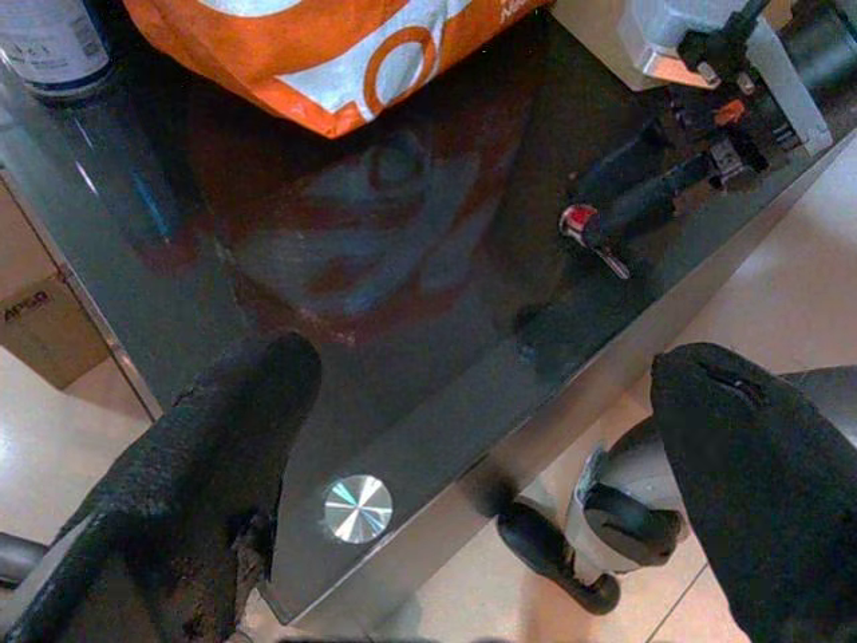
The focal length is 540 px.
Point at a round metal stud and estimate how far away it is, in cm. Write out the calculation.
Pixel: (358, 507)
Opposite edges: (357, 474), (357, 544)
Size in pixels = 544 - 474 = 70 px
True size ≈ 2.8 cm
Distance = focal length · true size / size in pixels = 540 · 2.8 / 70 = 21.6 cm
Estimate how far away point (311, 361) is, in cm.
9.7
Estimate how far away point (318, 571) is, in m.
0.218
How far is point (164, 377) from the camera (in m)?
0.261
